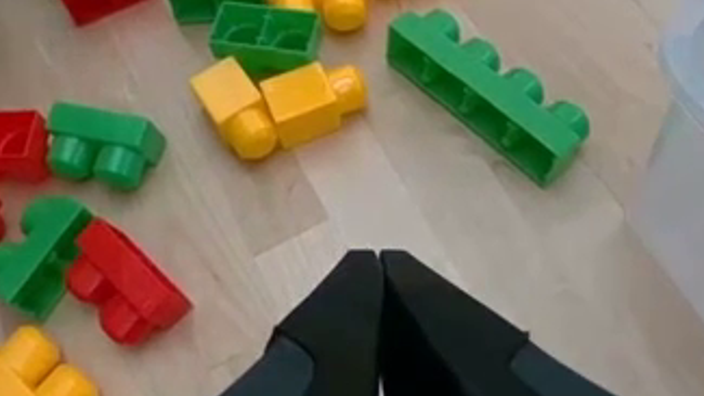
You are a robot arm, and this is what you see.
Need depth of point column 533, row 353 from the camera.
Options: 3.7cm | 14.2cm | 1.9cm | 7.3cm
7.3cm
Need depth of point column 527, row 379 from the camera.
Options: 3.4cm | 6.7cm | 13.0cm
6.7cm
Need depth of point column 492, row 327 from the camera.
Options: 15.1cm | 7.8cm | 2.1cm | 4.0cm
7.8cm
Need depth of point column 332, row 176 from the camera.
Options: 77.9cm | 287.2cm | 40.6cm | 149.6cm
40.6cm
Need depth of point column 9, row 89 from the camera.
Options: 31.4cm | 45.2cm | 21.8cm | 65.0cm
45.2cm
